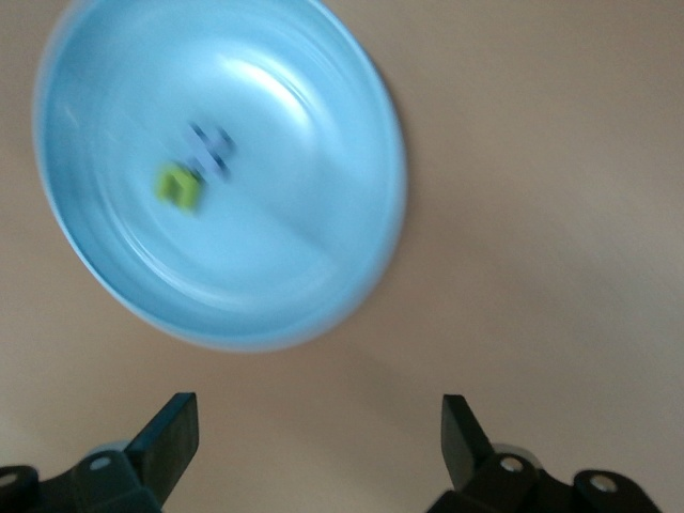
Q: Please determine how far apart the blue plate located at x=321, y=267 and the spot at x=199, y=281 are.
A: around 78 mm
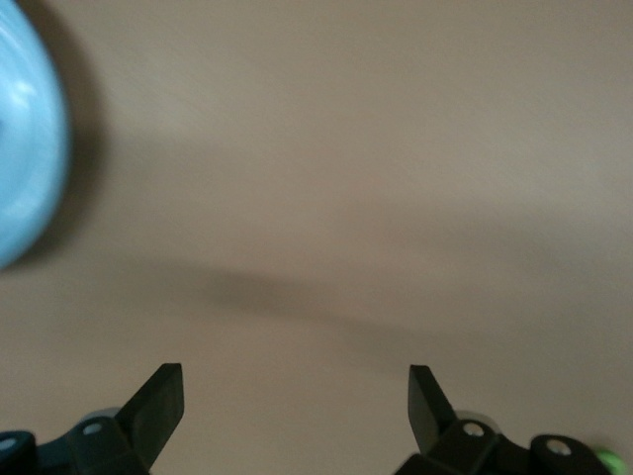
Q: Please determine how far apart the blue plate located at x=25, y=149 and the spot at x=482, y=117 are.
A: around 280 mm
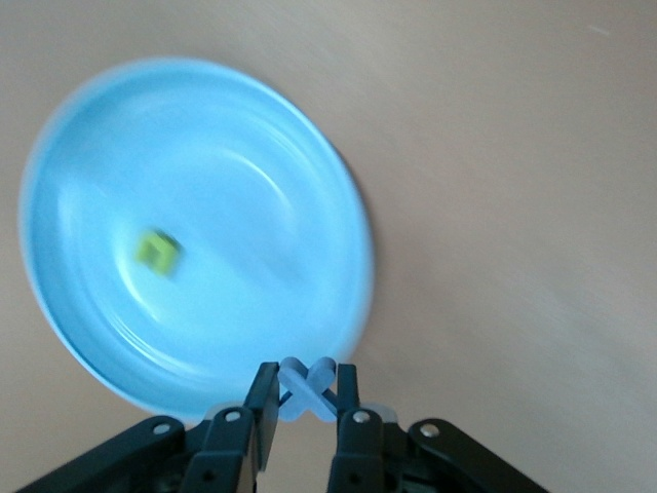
Q: Please determine how far apart the spot at x=478, y=425 and the pale blue letter located at x=306, y=388 are.
A: around 142 mm
